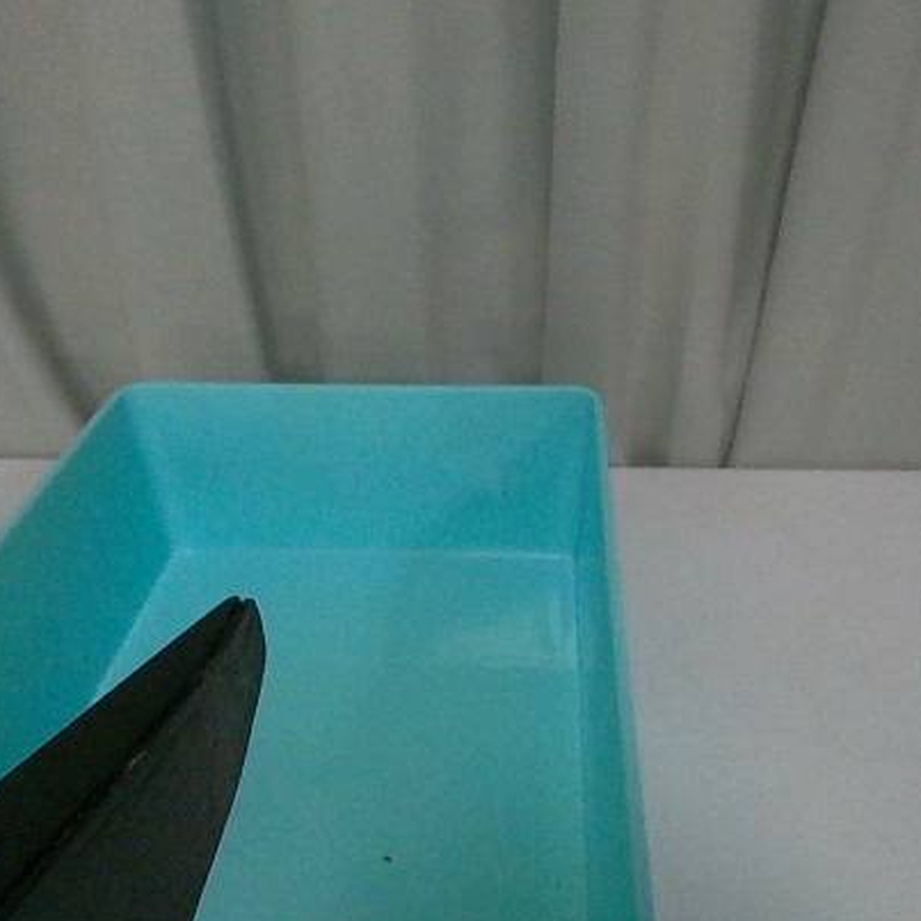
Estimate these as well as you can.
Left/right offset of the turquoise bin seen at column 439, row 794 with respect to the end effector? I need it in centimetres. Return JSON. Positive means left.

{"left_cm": 4.7}

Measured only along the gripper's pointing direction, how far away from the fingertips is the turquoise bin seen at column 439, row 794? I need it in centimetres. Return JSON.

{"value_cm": 16.4}

